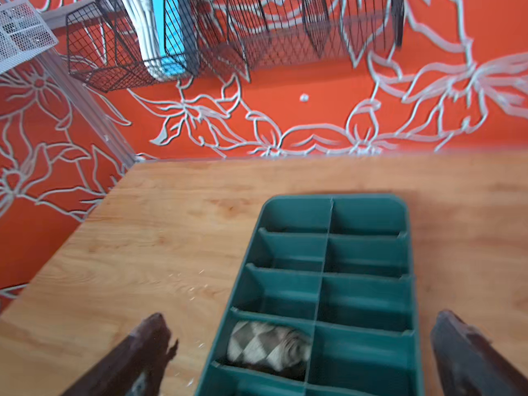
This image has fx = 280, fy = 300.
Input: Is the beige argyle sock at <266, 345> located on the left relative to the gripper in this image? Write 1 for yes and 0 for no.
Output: 1
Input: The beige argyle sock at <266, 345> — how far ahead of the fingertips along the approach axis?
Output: About 149 millimeters
